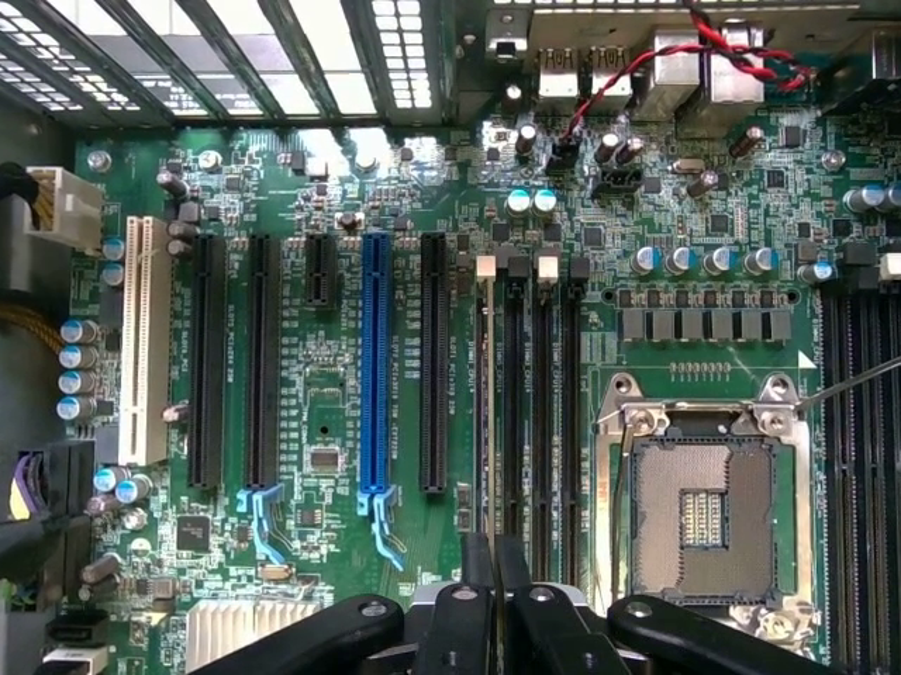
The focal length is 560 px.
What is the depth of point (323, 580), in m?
0.20
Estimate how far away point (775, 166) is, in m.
0.20
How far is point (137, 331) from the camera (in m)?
0.19
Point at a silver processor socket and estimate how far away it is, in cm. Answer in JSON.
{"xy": [700, 513], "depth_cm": 19.5}
